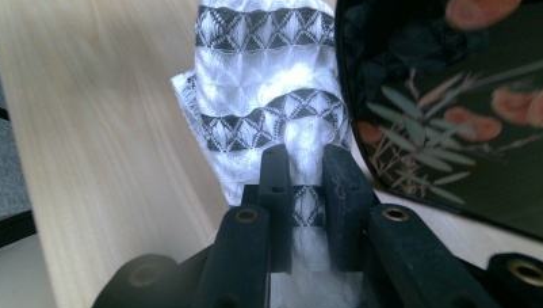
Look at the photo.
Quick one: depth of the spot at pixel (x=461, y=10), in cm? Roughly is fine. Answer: 8 cm from the camera.
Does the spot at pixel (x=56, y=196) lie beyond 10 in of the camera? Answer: nope
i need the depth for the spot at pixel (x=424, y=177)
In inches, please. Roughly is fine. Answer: Maybe 6 in.
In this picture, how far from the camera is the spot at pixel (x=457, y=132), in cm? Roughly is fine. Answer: 12 cm or so.
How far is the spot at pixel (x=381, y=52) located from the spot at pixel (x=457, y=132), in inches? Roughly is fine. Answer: Around 2 in, point to point.
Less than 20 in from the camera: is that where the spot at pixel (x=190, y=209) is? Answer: yep
